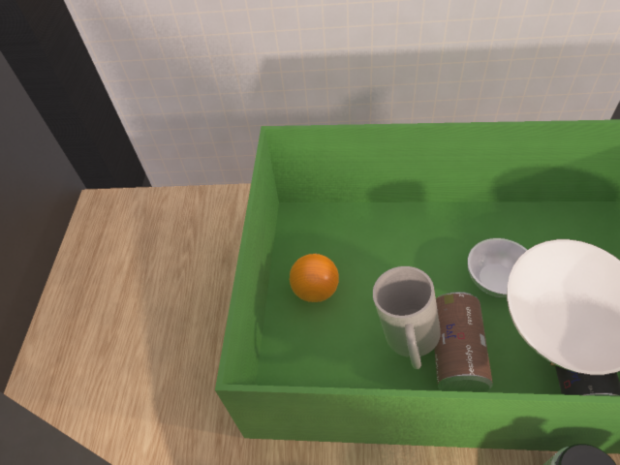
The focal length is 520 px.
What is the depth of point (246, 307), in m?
0.640
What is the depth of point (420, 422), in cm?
56.7
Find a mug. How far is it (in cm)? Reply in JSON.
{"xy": [405, 299], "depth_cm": 67.7}
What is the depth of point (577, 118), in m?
1.143
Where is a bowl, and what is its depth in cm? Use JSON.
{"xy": [493, 264], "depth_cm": 77.9}
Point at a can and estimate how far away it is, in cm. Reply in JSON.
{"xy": [461, 345], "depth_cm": 64.0}
